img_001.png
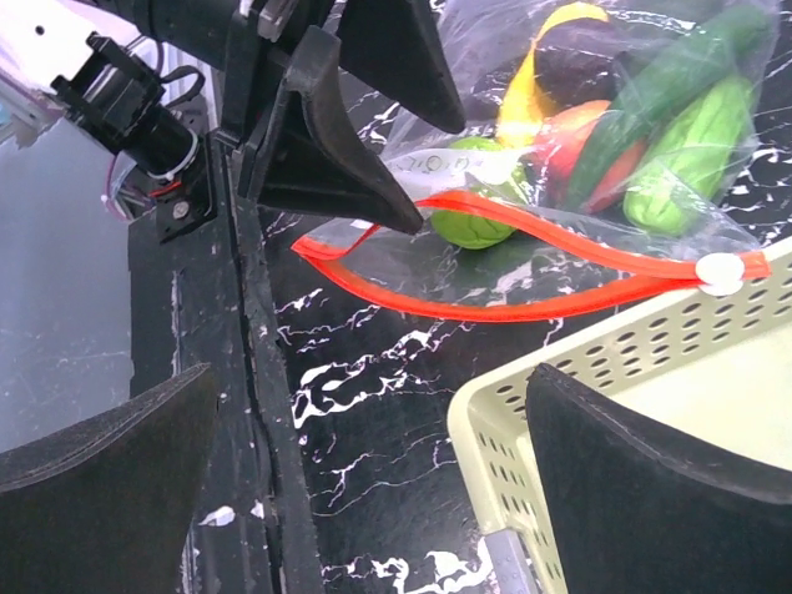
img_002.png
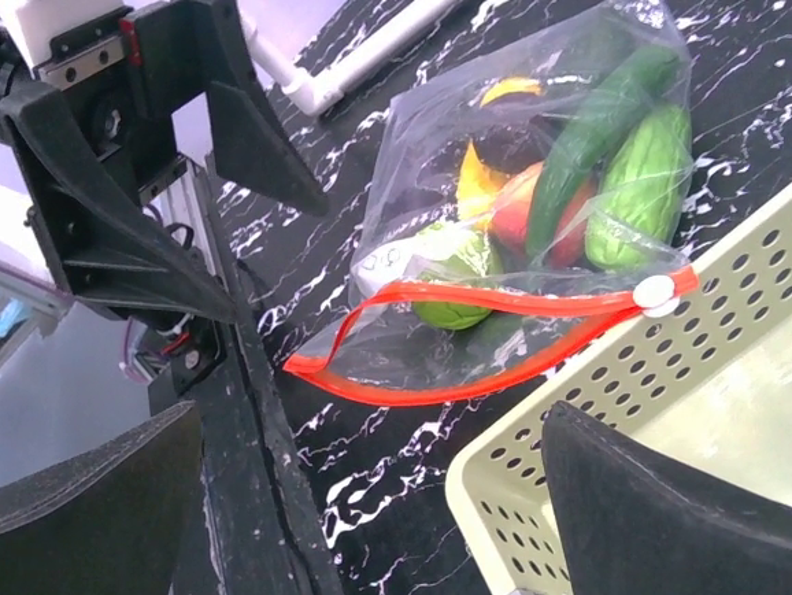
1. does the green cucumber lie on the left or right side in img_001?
right
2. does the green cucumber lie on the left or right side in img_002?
right
